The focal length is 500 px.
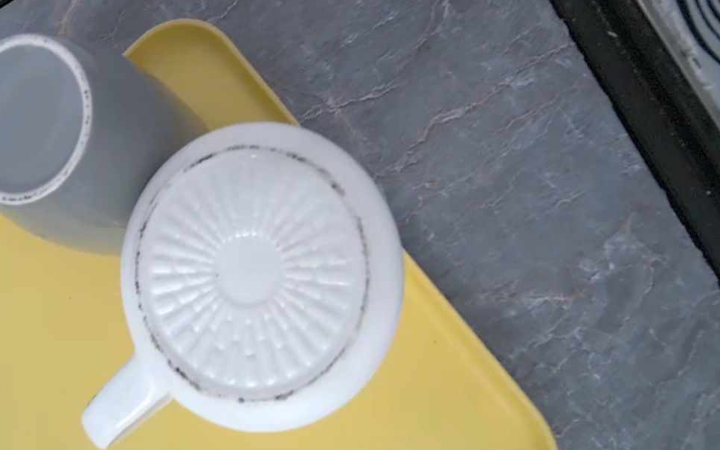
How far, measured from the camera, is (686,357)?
0.242 meters

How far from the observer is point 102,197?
0.493ft

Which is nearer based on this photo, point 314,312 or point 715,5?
point 314,312

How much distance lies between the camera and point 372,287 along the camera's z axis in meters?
0.149

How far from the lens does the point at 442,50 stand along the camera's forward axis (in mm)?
250

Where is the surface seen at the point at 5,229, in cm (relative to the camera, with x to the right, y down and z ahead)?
(-18.9, 0.3, 23.0)

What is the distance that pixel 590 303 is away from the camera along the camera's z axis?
9.56 inches

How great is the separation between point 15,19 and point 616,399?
345 mm

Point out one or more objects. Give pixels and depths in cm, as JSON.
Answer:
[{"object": "upside-down white mug", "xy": [259, 280], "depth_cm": 14.8}]

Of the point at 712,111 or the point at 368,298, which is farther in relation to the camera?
the point at 712,111

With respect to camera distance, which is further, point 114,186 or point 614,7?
point 614,7

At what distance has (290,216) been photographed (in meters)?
0.150

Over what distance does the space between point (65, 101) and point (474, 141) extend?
17.8 cm

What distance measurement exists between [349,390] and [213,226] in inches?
2.40

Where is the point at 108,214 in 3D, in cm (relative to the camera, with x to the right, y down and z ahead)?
(-8.7, -0.3, 15.8)

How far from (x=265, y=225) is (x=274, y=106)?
0.322 ft

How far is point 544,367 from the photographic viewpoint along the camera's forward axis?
0.787 ft

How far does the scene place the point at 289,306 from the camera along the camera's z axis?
0.148 meters
